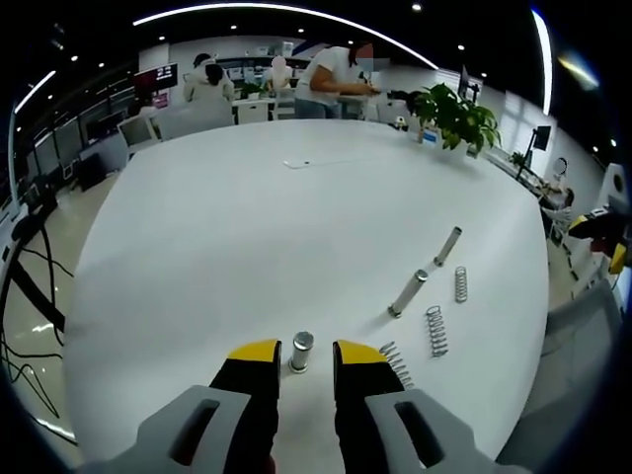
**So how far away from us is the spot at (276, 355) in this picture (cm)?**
Depth: 9.1cm.

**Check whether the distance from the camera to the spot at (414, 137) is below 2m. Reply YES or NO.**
YES

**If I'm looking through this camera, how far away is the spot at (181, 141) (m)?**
0.629m or so.

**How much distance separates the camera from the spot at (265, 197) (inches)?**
About 12.8in from the camera.

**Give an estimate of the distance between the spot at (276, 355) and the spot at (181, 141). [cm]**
They're about 86.6cm apart.

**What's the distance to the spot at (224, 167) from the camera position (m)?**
Estimated at 0.415m.

